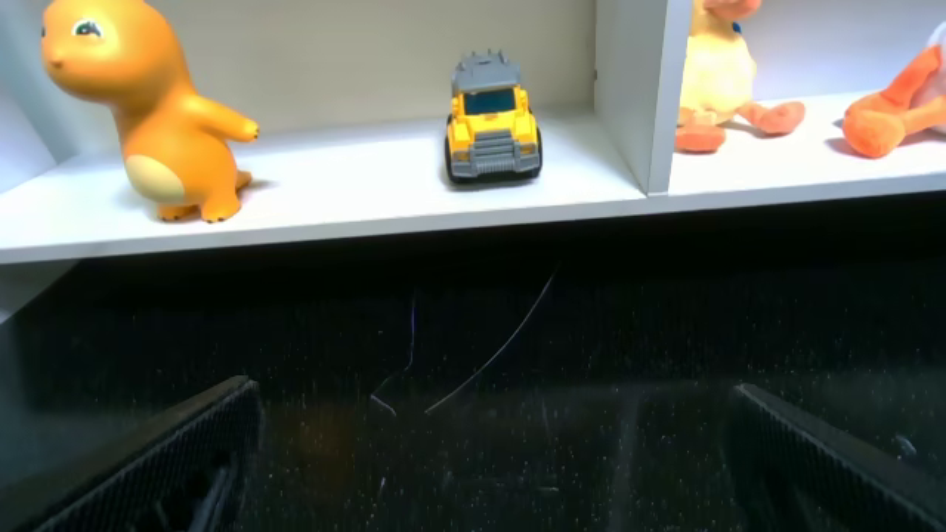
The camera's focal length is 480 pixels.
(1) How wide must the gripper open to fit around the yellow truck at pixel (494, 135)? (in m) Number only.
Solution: 0.053
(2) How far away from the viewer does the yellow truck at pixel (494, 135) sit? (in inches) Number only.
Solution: 11.7
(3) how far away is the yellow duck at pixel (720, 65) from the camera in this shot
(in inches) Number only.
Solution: 13.1
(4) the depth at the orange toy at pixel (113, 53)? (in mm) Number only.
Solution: 254
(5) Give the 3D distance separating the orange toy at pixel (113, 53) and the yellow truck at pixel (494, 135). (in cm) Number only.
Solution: 21.4
